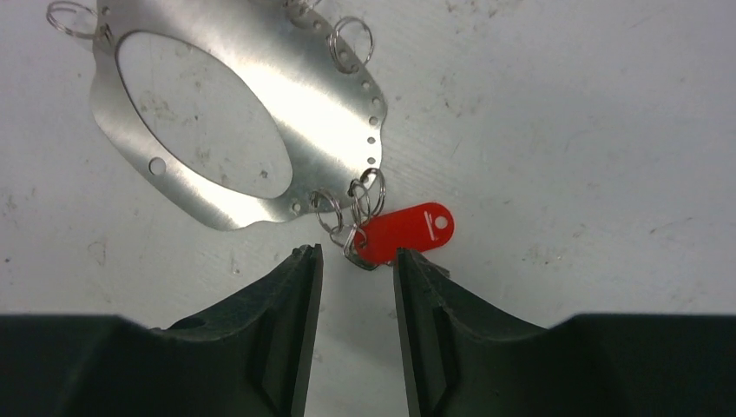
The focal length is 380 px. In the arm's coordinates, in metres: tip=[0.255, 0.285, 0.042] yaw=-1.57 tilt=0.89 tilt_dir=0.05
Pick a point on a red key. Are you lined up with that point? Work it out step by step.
Red key: pixel (417, 228)
Where the gripper would land, going straight down: (362, 246)
Offset right in the picture ≈ 0.027 m
Offset up in the picture ≈ 0.009 m
Picture right, in the arm's axes = (cos(yaw), sin(yaw)) = (cos(-1.57), sin(-1.57)) = (0.001, -1.000)
Picture up, in the arm's axes = (-sin(yaw), cos(yaw)) = (1.000, 0.001)
Move = offset right · picture right + offset up · picture up = 0.027 · (0.001, -1.000) + 0.009 · (1.000, 0.001) = (0.009, -0.027) m
Target = tip + move = (0.255, 0.285) + (0.009, -0.027) = (0.264, 0.258) m
Length of the move = √(0.009² + (-0.027)²) = 0.028 m
Lined up (within 0.02 m)? 0.028 ≥ 0.02, so no
